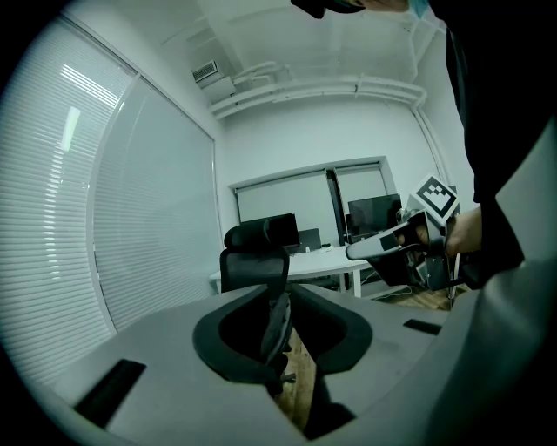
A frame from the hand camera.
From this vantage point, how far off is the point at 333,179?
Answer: Roughly 74.4 inches from the viewpoint.
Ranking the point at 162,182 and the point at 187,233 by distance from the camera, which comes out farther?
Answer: The point at 187,233 is farther.
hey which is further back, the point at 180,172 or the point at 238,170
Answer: Looks like the point at 238,170.
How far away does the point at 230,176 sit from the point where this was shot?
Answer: 73.3 inches or so.
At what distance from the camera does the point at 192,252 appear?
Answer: It's about 40.5 inches away.
